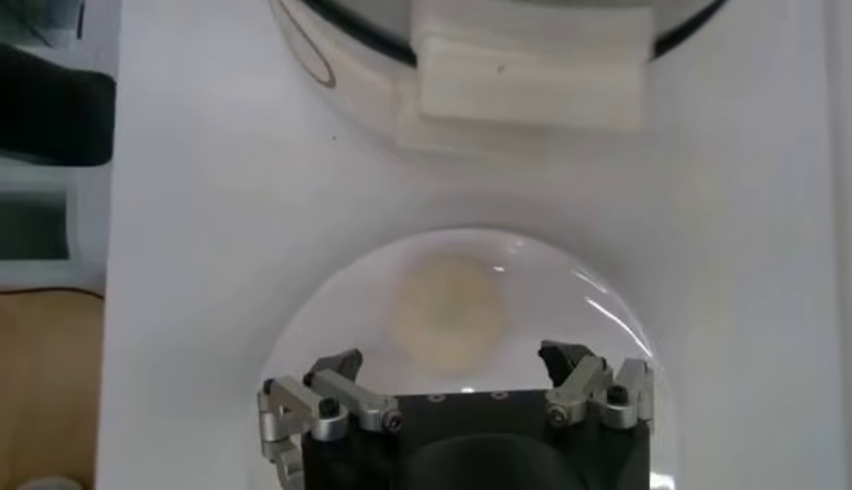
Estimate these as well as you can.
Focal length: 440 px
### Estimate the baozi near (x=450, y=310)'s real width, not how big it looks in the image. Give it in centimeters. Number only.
8.2

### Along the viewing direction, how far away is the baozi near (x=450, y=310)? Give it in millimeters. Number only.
330

